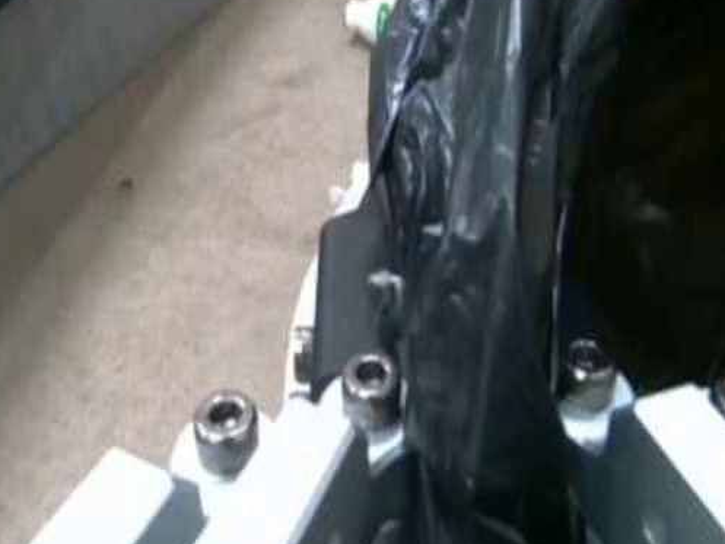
Input: Tell me how far into the scene the surface at (210,241) sits, measured from the camera. Report lengths in cm. Digits only.
Output: 68.5
Input: From where this photo was taken, how far away is the surface at (308,187) in cm? Digits only.
Output: 70.4
Input: Let me know the depth of the surface at (256,365). Report lengths in cm. Digits only.
Output: 59.0
Input: How far is the surface at (21,16) from me, looking through this camera in cm? Digits only.
Output: 74.0
Input: In this image, is the surface at (139,394) over 80 centimetres away from the camera? True or false?
Output: false
Input: How far away from the viewer does the surface at (286,251) sit in cm? Digits only.
Output: 65.8
Input: The surface at (54,414) is how far from the camera in cm? Digits only.
Output: 59.8
